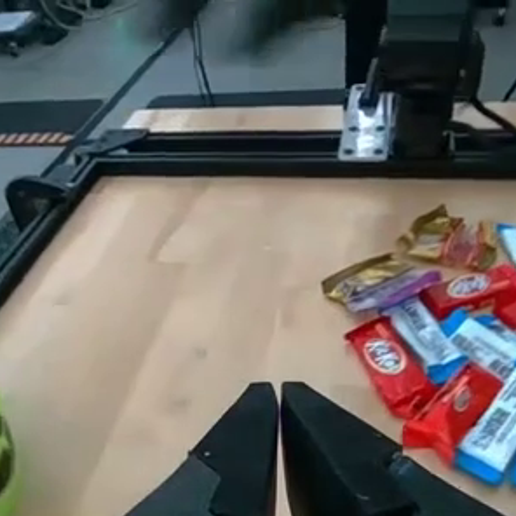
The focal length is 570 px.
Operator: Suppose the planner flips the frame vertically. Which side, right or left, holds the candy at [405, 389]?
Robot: right
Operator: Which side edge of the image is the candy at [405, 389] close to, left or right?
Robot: right
